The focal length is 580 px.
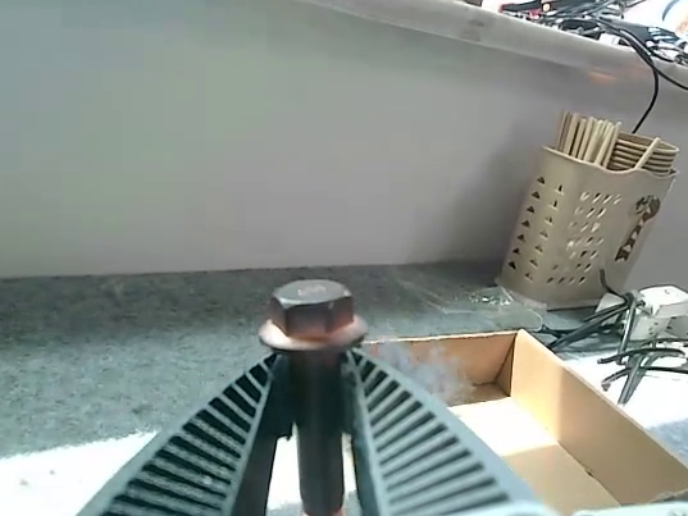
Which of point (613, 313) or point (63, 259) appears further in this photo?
point (613, 313)

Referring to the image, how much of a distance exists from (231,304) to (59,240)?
14.0cm

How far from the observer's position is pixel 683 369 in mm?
522

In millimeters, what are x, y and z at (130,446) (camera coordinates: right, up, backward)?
(-115, -101, -307)

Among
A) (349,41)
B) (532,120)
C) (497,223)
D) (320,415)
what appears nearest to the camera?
(320,415)

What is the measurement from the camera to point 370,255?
0.60m

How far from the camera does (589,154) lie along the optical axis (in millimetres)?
570

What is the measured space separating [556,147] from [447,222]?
13.0 cm

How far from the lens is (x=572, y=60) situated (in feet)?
1.90

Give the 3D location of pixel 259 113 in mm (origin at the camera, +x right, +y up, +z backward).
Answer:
(-69, 118, -472)

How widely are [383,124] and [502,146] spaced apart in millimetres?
154

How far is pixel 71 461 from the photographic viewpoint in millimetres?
289

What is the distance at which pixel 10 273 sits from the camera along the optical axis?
0.44m

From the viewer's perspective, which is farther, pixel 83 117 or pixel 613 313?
pixel 613 313

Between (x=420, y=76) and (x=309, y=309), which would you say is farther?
(x=420, y=76)

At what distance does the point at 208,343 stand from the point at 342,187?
208 millimetres

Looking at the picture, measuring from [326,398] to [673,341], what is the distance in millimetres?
541

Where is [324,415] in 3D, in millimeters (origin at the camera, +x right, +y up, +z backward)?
(-4, -30, -111)

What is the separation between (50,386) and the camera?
336 millimetres

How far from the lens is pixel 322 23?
0.46 m

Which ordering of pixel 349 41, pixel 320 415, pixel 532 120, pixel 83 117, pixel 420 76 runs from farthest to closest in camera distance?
pixel 532 120
pixel 420 76
pixel 349 41
pixel 83 117
pixel 320 415

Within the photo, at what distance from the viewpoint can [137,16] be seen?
1.314 ft

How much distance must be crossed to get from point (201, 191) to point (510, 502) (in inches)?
17.07
